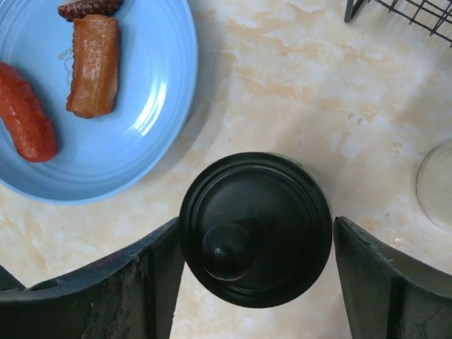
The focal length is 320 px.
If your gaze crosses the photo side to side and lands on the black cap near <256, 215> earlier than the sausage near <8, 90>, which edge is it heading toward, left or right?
left

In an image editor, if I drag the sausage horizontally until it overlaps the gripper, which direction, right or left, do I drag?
right

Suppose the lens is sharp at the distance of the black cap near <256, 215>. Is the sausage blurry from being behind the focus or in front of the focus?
behind the focus

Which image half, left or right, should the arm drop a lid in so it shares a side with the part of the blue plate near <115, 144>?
left

